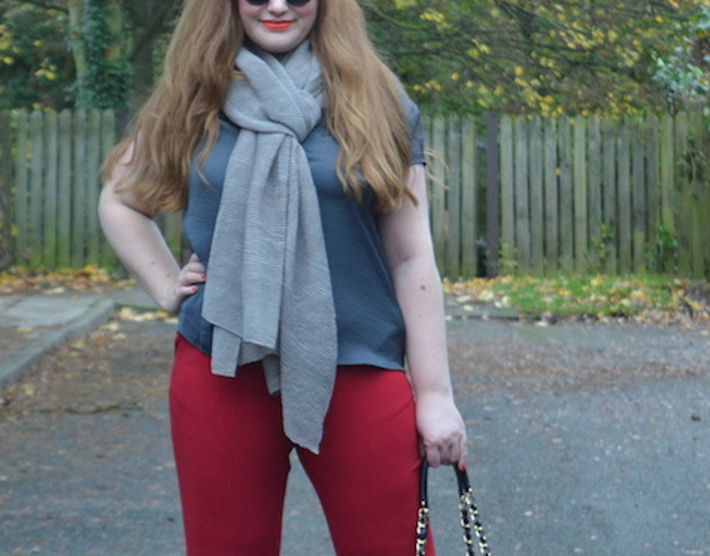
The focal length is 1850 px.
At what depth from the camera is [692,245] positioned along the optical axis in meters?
20.3

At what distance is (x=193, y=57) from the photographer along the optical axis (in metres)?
3.52

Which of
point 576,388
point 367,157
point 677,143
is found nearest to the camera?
point 367,157

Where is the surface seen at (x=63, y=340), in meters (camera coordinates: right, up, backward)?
(-2.34, -0.50, -14.80)

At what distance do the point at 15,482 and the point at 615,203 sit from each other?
43.5 ft

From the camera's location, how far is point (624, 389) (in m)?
12.1

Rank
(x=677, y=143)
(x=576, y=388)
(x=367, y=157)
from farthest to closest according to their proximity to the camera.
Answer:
(x=677, y=143) > (x=576, y=388) > (x=367, y=157)

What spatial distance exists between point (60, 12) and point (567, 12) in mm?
11051

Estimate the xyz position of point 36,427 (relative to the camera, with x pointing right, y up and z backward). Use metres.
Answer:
(-1.81, -0.85, -10.48)

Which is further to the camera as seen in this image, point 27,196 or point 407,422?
point 27,196

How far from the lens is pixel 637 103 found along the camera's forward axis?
996 inches

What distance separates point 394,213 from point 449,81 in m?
23.0

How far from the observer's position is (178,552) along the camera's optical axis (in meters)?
7.16

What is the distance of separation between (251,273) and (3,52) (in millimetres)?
31125

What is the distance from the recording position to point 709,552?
23.1ft

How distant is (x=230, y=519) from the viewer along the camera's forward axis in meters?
3.51

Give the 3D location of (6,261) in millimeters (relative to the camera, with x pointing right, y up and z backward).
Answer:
(-3974, 186, -21104)

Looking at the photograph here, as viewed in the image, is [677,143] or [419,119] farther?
[677,143]

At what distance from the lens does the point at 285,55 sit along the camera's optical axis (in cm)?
355

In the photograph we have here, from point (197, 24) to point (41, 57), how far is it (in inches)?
1227

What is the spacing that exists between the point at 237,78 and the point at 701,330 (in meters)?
12.9

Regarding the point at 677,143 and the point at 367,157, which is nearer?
the point at 367,157

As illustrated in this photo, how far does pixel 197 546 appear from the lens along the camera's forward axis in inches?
139
